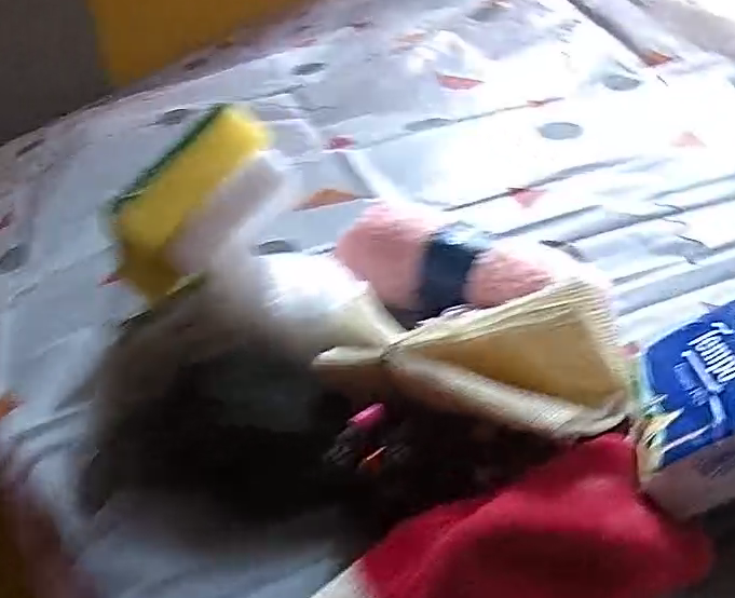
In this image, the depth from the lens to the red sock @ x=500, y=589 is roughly 0.150 m.
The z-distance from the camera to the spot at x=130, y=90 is 0.802 m.
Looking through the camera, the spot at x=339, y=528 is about 0.212 m away.
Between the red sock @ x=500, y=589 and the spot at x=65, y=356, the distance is 0.272 m.
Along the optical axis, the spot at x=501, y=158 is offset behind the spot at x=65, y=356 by 0.059 m.
